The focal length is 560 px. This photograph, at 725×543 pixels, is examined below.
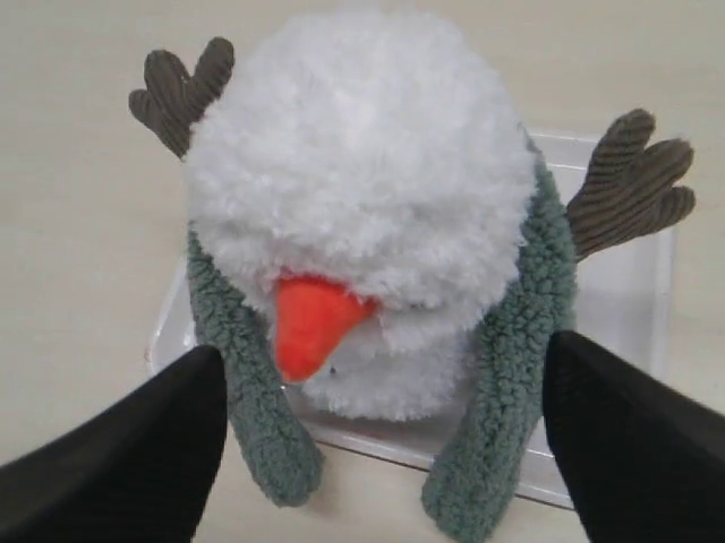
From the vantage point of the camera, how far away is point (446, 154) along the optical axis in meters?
0.143

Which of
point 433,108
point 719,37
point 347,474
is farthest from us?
point 719,37

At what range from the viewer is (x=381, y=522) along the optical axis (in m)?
0.272

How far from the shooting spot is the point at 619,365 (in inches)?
3.94

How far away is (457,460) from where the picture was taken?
21.8cm

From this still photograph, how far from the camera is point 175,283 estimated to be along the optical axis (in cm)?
34.1

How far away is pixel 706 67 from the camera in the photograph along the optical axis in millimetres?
349

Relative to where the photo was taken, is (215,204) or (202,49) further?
(202,49)

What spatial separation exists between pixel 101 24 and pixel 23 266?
209 millimetres

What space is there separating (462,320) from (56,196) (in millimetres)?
328

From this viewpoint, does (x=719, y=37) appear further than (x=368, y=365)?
Yes

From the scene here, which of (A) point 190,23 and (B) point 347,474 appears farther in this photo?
(A) point 190,23

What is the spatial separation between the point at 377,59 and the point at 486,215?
0.050 metres

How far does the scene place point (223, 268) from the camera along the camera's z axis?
0.161m

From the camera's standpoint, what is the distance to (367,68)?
0.467 feet

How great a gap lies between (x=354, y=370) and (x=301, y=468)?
0.181 ft

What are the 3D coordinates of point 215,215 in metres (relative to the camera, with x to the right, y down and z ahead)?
(-0.039, -0.009, 0.152)

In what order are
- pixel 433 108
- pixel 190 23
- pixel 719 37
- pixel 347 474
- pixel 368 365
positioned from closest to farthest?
pixel 433 108, pixel 368 365, pixel 347 474, pixel 719 37, pixel 190 23

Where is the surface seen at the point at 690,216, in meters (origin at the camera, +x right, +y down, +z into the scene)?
(0.183, -0.018, 0.312)

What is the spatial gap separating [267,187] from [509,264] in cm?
7.4

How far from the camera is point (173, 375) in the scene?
3.92 inches

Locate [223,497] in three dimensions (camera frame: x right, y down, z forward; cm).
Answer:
(-7.0, 12.6, 28.7)
